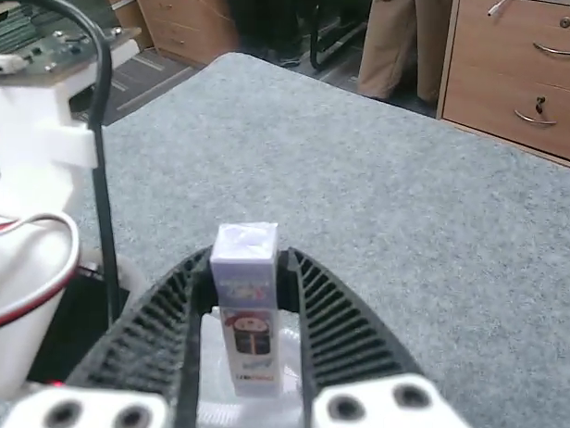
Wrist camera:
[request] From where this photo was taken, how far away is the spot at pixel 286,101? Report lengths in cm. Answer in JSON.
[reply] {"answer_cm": 58.1}
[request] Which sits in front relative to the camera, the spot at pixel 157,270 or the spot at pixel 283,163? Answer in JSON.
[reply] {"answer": "spot at pixel 157,270"}
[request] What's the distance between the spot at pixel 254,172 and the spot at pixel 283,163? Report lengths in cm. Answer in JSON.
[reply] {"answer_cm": 3.7}
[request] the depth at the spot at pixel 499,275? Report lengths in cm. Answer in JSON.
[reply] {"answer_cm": 35.5}
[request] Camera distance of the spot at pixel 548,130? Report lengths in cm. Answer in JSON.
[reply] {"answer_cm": 103.4}
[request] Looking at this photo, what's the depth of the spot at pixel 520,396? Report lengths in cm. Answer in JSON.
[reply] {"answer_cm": 29.2}
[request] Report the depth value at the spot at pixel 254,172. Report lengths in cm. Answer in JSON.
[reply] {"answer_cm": 49.2}
